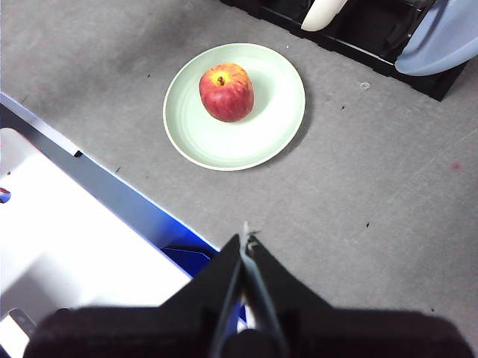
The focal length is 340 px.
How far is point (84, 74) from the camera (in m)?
0.547
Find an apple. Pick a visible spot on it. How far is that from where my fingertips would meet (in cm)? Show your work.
Where the fingertips would meet: at (244, 242), depth ≈ 13.4 cm
Apple: at (226, 92), depth ≈ 42.0 cm
Forward = object depth − fingertip depth = 42.0 − 13.4 = 28.6 cm
Right of the fingertips ≈ -2.3 cm
Down from the fingertips ≈ -13.3 cm
Straight-line distance = √(forward² + right² + down²) = √(28.6² + (-2.3)² + (-13.3)²) = 31.6 cm
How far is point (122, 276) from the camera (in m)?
0.431
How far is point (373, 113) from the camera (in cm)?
45.8
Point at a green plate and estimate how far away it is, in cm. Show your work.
Position in the image: (266, 126)
Edges: (163, 107), (305, 107)
Apparent span = 305 − 163 = 142 px
Actual span ≈ 19.8 cm
Distance from the camera = focal length × actual span / apparent span = 340 × 19.8 / 142 = 47.4 cm
